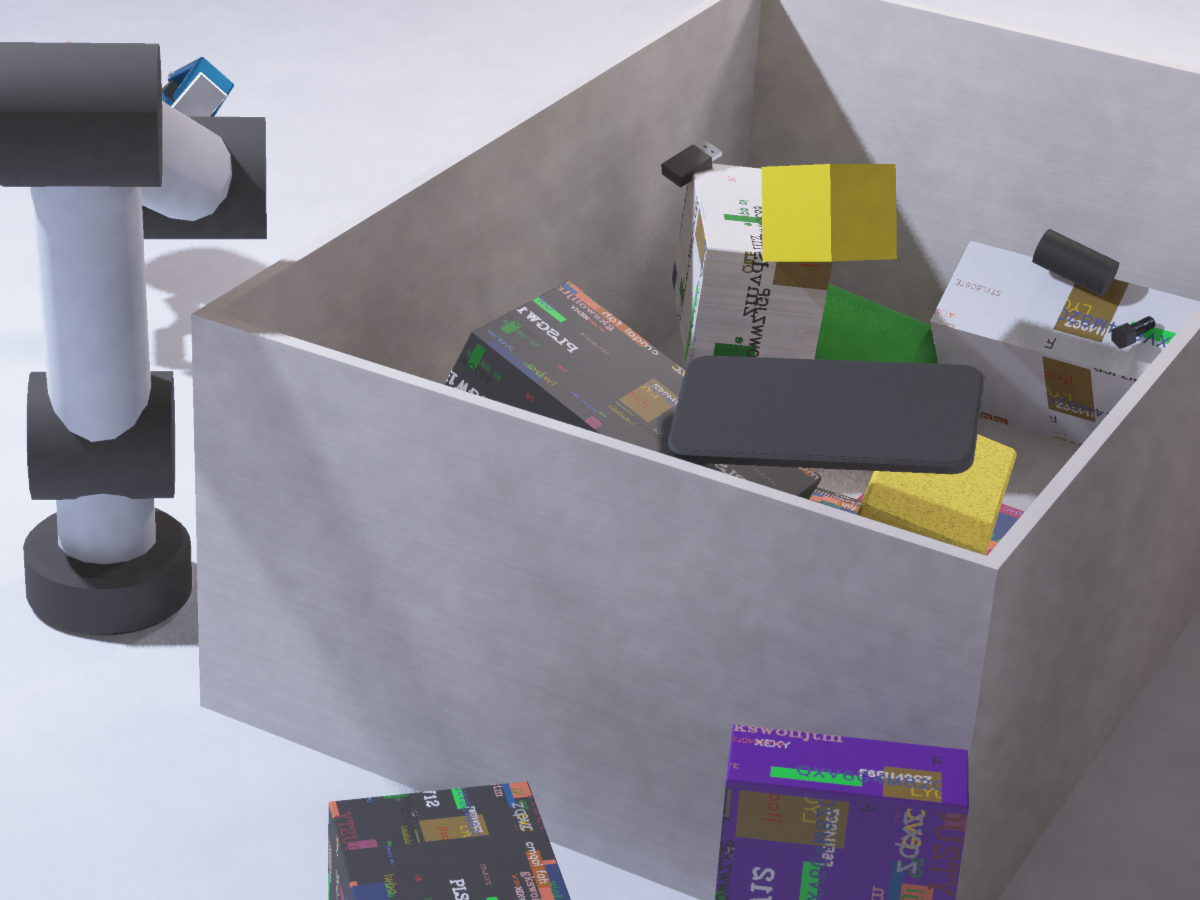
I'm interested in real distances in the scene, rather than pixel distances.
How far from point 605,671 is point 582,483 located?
0.09 m

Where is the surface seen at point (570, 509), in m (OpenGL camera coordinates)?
(-0.013, -0.026, -1.183)

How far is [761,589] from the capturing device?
1.15 meters

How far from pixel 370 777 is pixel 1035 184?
0.62m

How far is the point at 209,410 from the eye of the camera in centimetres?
126.6

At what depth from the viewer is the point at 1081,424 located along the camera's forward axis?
161.3 centimetres

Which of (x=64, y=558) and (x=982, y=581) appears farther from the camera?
(x=64, y=558)

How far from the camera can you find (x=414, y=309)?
1.42m

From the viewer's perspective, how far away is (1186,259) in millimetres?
1642

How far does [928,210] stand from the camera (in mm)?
1715

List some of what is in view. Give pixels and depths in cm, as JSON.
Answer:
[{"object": "phone", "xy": [828, 414], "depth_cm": 129.8}, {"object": "box", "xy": [737, 276], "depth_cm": 149.3}]

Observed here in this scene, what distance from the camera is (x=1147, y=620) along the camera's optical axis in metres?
1.37

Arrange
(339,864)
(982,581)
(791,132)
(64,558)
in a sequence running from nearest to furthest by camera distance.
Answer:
(982,581) → (339,864) → (64,558) → (791,132)

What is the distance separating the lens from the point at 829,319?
1.62 m

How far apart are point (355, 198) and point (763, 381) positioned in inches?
25.62

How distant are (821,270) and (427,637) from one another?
0.36 meters

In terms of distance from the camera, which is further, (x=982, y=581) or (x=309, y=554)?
(x=309, y=554)

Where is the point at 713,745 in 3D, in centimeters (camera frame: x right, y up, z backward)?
(5.1, -13.1, -119.9)
